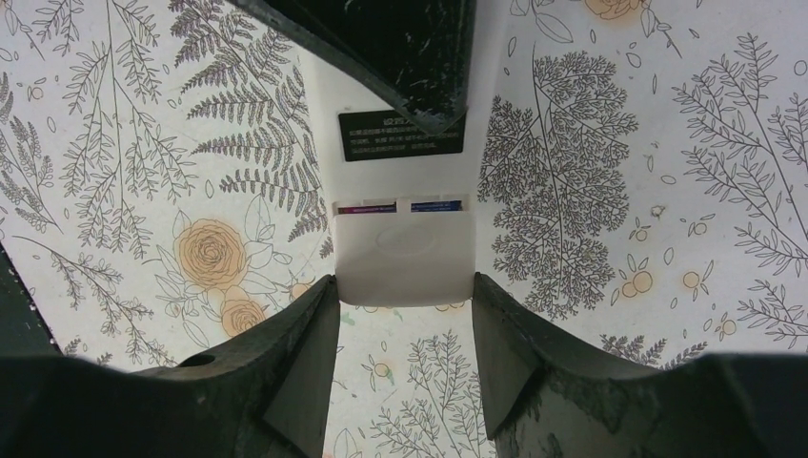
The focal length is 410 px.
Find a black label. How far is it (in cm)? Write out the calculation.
Location: (379, 135)
Edge pixels: (342, 137), (464, 129)
Size in the image = √((464 - 342)² + (137 - 129)²) = 122 px
True size ≈ 3.5 cm
Distance from the camera = focal length · true size / size in the image = 410 · 3.5 / 122 = 11.8 cm
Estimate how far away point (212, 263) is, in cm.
22.5
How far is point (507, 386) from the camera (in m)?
0.090
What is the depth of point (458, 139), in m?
0.121
